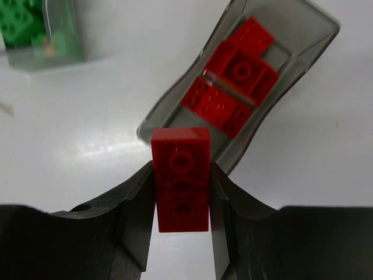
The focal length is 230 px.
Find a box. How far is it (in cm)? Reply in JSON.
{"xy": [303, 41], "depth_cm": 21.0}
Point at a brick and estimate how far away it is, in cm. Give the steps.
Position in the image: (180, 175)
Endpoints: (180, 128), (182, 232)
Size in pixels = √((182 - 180)² + (232 - 128)²) = 104 px
True size ≈ 6.3 cm
Distance = focal length × true size / size in pixels = 230 × 6.3 / 104 = 13.9 cm
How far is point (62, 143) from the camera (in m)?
0.251
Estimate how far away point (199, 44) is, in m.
0.238
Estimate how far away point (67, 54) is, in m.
0.214
